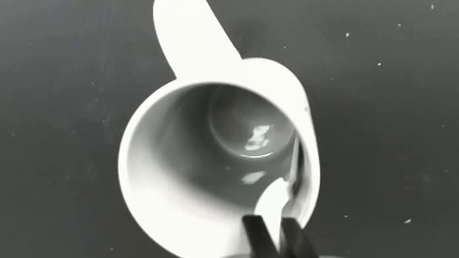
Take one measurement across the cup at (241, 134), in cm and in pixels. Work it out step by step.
Physical span ≈ 7.3 cm
Endpoints: (137, 109), (317, 153)
Span in the image = √((317 - 137)² + (153 - 109)²) = 185 px
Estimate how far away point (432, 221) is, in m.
0.315
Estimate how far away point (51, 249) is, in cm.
40.6
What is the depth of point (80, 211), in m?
0.383
